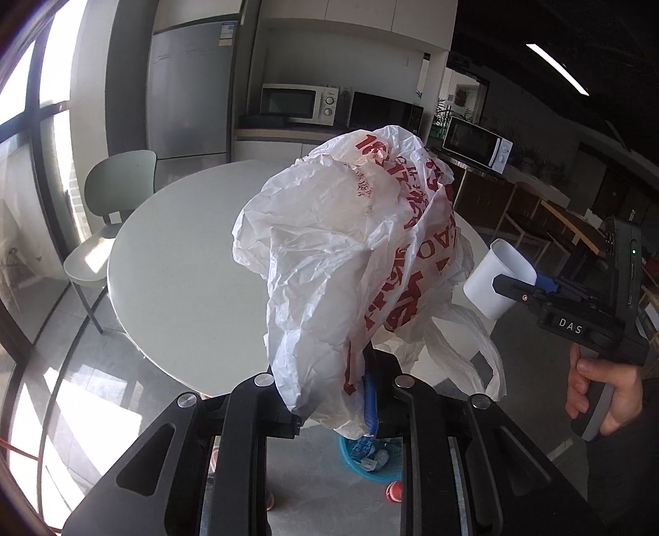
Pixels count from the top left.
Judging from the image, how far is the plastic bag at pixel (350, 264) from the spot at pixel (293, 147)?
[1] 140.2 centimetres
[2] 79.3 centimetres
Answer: 1
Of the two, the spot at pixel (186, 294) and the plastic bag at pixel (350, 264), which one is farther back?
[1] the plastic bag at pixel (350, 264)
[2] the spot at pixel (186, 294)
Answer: 2
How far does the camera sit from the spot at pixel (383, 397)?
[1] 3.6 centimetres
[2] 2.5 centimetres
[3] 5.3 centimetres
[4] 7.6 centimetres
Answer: 4
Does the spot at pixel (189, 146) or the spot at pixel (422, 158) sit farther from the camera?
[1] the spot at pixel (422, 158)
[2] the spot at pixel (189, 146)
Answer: 2
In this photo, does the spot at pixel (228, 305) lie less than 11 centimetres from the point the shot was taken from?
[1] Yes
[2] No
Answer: 2
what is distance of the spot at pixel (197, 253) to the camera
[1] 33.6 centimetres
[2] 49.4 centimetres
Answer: 1
